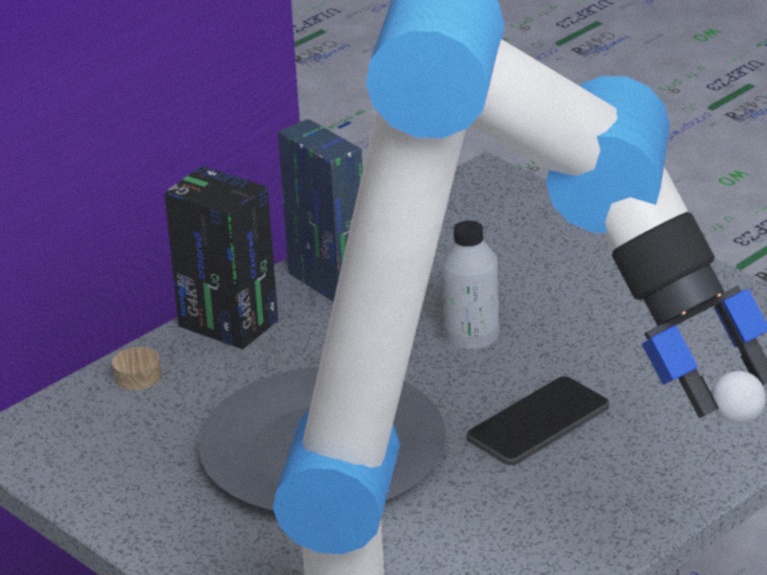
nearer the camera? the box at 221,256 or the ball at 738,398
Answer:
ball
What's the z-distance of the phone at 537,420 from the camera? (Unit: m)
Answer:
2.52
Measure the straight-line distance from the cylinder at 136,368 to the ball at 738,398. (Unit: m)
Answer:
0.79
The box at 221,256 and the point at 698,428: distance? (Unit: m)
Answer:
0.51
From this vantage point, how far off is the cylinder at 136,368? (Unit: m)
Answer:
2.60
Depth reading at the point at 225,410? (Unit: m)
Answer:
2.54
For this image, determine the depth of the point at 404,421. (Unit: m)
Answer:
2.52
